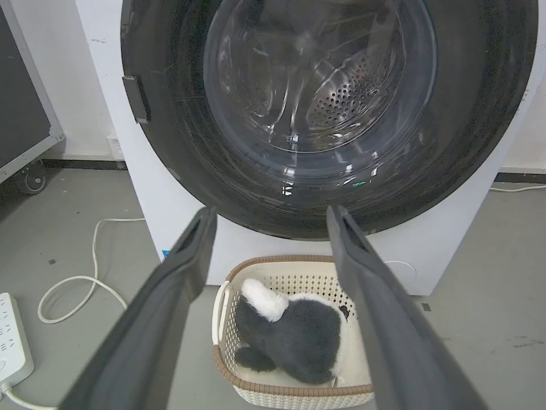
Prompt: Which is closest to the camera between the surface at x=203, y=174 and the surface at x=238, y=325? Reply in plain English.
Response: In the depth comparison of the surface at x=203, y=174 and the surface at x=238, y=325, the closer one is the surface at x=203, y=174.

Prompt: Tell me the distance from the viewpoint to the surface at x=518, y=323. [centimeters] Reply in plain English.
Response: The camera depth at the surface at x=518, y=323 is 59.4 cm.

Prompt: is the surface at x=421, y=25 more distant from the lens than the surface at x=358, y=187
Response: no

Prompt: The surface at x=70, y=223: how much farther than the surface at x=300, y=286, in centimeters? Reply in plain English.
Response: The front-to-back separation from the surface at x=300, y=286 back to the surface at x=70, y=223 is 31.7 cm.

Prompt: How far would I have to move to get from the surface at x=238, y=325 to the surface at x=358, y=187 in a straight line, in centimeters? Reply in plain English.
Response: The distance from the surface at x=238, y=325 to the surface at x=358, y=187 is 34.5 cm.

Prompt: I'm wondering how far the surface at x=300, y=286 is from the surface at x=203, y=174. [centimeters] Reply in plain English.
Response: Between the surface at x=203, y=174 and the surface at x=300, y=286, the distance is 31.1 cm.

